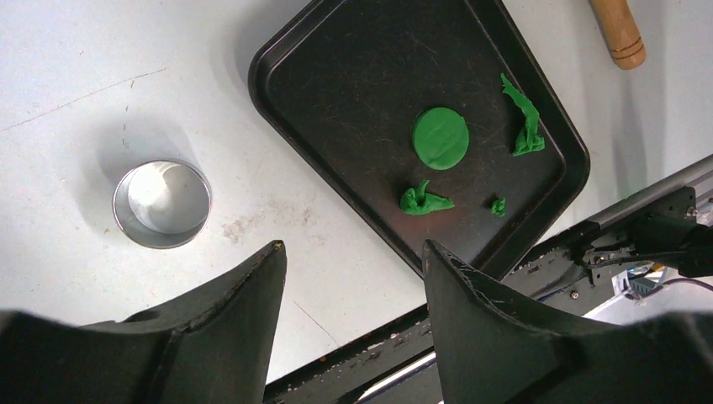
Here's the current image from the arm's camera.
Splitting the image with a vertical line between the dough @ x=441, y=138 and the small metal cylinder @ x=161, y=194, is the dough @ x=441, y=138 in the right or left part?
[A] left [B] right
[B]
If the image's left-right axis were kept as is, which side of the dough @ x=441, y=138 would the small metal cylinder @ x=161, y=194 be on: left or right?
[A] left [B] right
[A]
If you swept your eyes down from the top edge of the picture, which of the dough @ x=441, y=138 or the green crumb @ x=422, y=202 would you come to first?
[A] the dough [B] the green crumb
[A]
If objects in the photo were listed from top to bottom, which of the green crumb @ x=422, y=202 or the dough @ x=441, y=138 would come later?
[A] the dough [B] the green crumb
[B]
